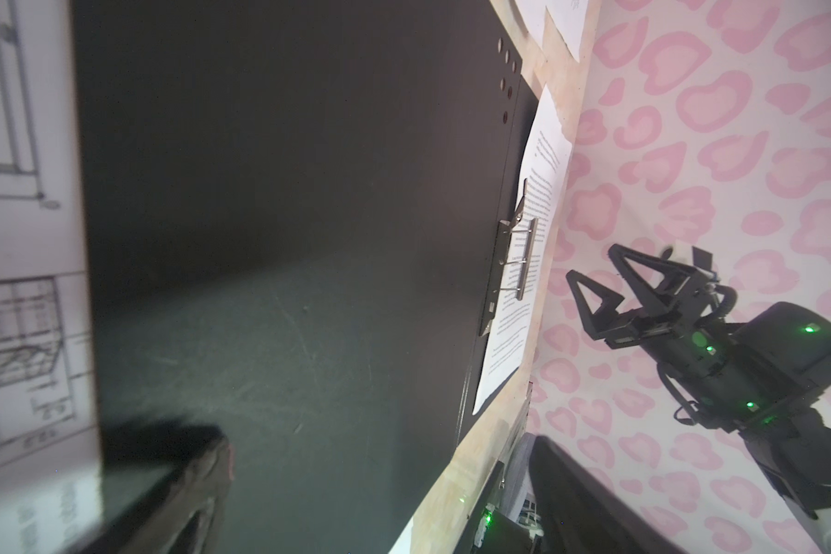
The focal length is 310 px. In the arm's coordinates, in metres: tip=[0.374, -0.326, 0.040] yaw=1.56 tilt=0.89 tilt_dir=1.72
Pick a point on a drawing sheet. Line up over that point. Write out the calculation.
Drawing sheet: pixel (23, 460)
Going straight down, the gripper lands at: (302, 402)
Gap right in the picture ≈ -0.063 m
Gap up in the picture ≈ 0.028 m, ignoring height (the point only appears below the landing spot because of the viewpoint)
Picture right, in the arm's axes = (cos(yaw), sin(yaw)) = (cos(1.56), sin(1.56)) = (0.011, 1.000)
Picture up, in the arm's axes = (-sin(yaw), cos(yaw)) = (-1.000, 0.011)
Move = gap right * picture right + gap up * picture up = -0.063 * (0.011, 1.000) + 0.028 * (-1.000, 0.011) = (-0.029, -0.063) m
Goal = tip + move = (0.374, -0.326) + (-0.029, -0.063) = (0.345, -0.389) m
Length of the move = sqrt((-0.029)^2 + (-0.063)^2) = 0.069 m
Already lined up (within 0.02 m)? 0.069 >= 0.02, so no
